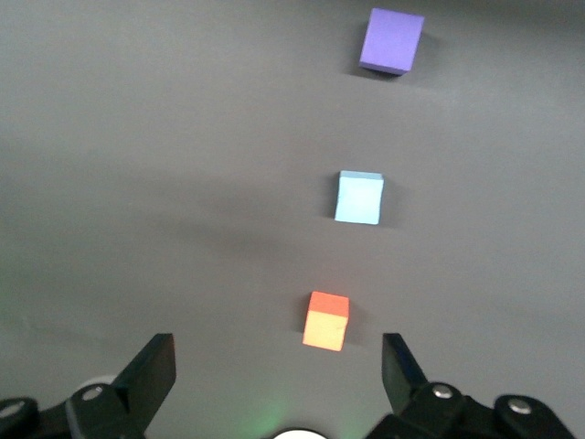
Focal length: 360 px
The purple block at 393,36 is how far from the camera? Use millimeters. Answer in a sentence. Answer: The purple block at 393,36 sits about 420 millimetres away.
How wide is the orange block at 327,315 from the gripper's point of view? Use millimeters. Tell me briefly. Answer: About 62 millimetres.
